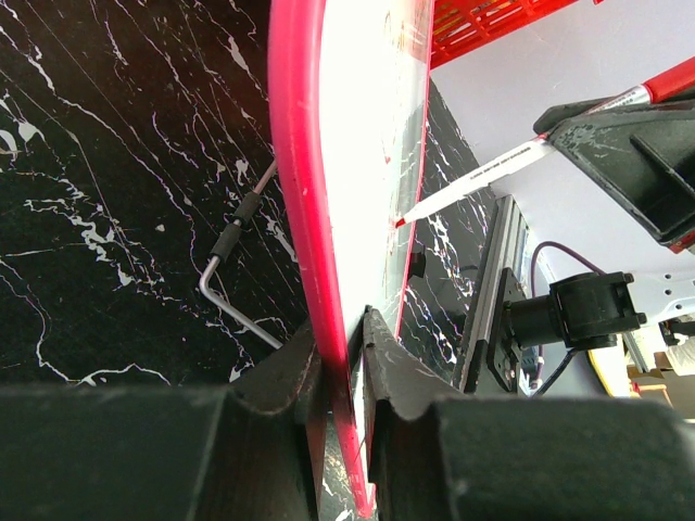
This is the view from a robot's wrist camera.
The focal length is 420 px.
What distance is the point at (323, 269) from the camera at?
3.1 inches

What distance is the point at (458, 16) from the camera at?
17.9 inches

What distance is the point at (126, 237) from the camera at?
8.7 inches

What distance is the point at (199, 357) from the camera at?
9.2 inches

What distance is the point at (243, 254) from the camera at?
10.9 inches

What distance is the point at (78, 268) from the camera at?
7.9 inches

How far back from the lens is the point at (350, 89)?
3.9 inches

